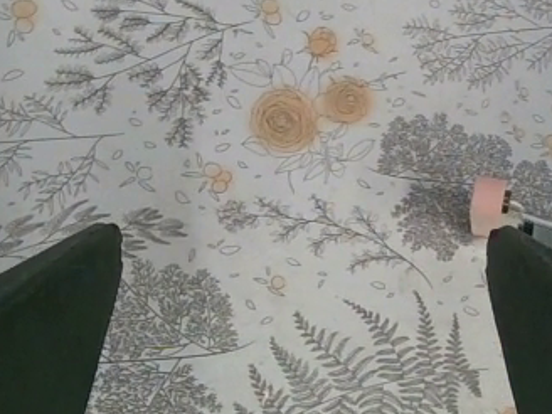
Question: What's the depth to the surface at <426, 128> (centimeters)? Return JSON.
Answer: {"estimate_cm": 39.8}

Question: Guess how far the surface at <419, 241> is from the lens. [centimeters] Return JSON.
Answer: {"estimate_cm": 38.7}

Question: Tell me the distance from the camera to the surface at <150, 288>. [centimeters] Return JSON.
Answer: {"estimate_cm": 35.5}

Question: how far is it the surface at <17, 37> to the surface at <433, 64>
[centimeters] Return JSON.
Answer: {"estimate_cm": 24.5}

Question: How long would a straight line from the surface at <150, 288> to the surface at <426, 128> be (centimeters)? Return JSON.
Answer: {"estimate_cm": 18.8}

